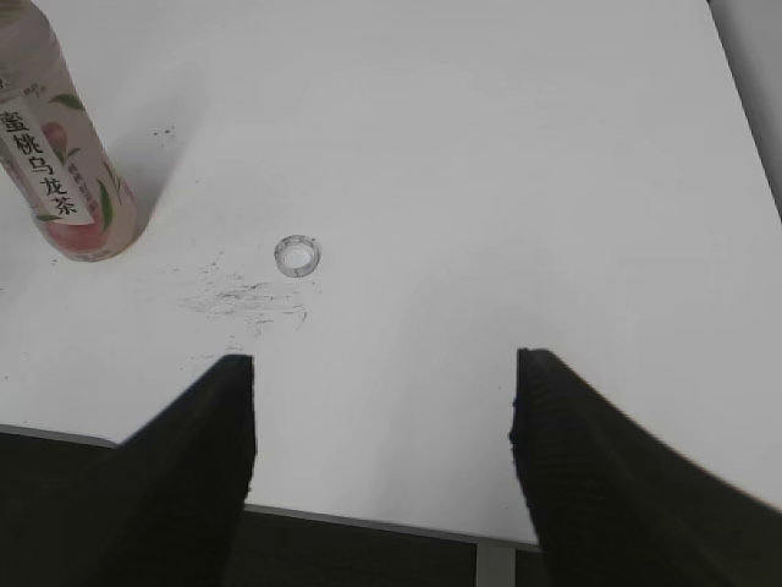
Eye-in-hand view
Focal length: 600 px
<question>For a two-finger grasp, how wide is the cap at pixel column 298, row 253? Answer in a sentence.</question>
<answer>The breadth of the cap at pixel column 298, row 253 is about 3.4 cm.</answer>
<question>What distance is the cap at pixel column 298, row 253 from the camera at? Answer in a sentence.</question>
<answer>The cap at pixel column 298, row 253 is at a depth of 43.7 cm.</answer>
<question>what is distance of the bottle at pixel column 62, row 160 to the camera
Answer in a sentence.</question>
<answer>The bottle at pixel column 62, row 160 sits 36.3 cm from the camera.</answer>
